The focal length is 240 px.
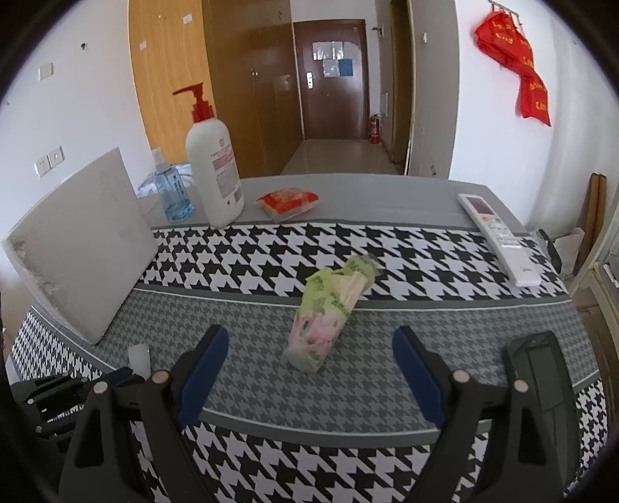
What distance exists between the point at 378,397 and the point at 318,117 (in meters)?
3.785

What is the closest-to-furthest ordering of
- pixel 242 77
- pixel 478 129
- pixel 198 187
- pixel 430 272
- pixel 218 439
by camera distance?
1. pixel 218 439
2. pixel 430 272
3. pixel 198 187
4. pixel 478 129
5. pixel 242 77

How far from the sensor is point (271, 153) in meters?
2.061

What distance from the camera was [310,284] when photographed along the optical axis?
0.187 metres

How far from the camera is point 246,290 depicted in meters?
0.224

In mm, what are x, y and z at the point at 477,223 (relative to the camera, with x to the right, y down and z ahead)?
(226, -54, 259)

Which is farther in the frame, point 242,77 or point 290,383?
point 242,77

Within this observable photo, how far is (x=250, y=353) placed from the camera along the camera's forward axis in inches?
6.84

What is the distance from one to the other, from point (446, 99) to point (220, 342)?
1.421 meters

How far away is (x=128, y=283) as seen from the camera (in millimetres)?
228

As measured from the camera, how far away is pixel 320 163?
8.328ft

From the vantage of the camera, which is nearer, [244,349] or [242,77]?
[244,349]

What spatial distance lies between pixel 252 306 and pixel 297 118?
346.5 centimetres

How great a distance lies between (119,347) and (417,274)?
1.040 feet

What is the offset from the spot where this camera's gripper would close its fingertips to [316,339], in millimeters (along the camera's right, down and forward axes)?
(3, 11, 15)

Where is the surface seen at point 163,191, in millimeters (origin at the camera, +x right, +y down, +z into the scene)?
(-231, -113, 310)

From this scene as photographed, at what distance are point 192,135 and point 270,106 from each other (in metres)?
2.153

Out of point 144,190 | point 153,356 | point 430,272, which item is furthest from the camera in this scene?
point 144,190

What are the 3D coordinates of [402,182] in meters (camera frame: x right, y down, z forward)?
(0.158, -0.139, 0.370)

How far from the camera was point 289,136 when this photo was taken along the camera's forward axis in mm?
2630

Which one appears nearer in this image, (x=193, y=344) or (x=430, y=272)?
(x=193, y=344)

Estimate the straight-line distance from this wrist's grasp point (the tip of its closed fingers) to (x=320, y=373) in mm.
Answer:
51

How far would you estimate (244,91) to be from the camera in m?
1.339

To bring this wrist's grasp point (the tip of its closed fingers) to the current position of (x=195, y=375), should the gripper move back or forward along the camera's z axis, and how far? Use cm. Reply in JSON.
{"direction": "back", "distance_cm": 5.5}

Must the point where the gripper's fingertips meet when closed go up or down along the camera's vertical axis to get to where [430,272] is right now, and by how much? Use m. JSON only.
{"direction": "up", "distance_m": 0.027}

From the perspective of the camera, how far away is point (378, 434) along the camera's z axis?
0.120 metres

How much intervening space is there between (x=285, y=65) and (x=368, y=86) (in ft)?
4.203
